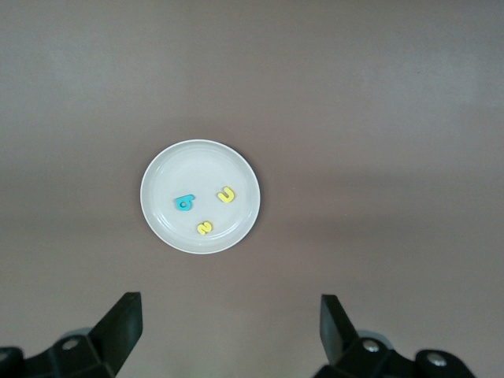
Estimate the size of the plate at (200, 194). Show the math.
Real span ≈ 19.9 cm
Edge pixels: (140, 196), (259, 196)
Apparent span = 259 - 140 = 119 px
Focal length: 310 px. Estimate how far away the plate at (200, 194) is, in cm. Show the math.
Distance = focal length × real span / apparent span = 310 × 19.9 / 119 = 51.8 cm
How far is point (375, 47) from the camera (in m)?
0.483
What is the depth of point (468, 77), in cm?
50.0
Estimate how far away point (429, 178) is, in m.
0.541
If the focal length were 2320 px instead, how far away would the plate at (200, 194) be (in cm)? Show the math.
Distance = focal length × real span / apparent span = 2320 × 19.9 / 119 = 388.0 cm
